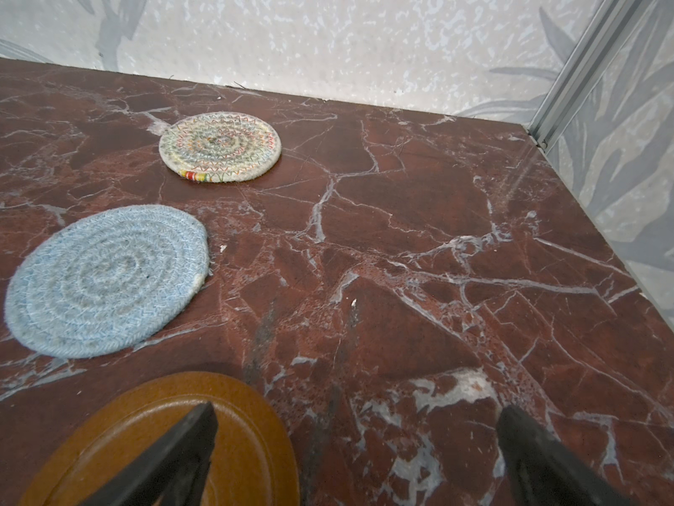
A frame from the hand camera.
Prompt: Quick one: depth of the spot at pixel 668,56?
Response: Around 27.8 centimeters.

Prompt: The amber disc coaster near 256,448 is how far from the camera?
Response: It's about 13.5 centimeters away.

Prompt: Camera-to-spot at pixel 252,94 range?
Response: The spot at pixel 252,94 sits about 35.5 centimeters away.

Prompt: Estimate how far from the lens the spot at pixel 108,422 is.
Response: The depth is 13.6 centimeters.

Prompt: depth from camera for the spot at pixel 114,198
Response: Roughly 23.3 centimeters from the viewpoint.

